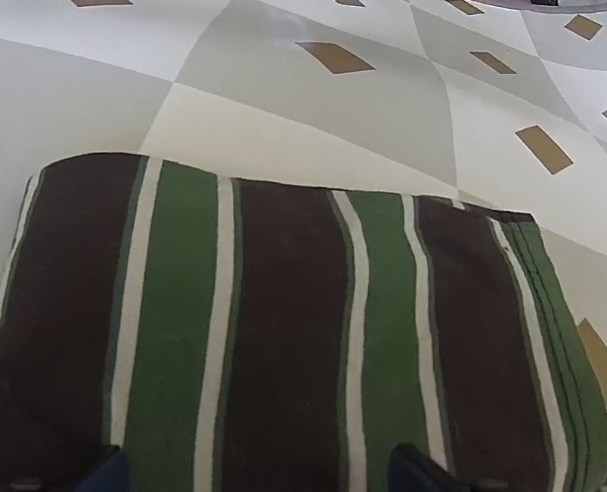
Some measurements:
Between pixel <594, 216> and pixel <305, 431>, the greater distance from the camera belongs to pixel <594, 216>.
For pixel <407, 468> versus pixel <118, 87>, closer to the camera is pixel <407, 468>.
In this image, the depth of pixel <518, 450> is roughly 17.7 cm.
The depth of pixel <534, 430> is 18.5 cm.
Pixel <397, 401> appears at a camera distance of 19.0 cm.
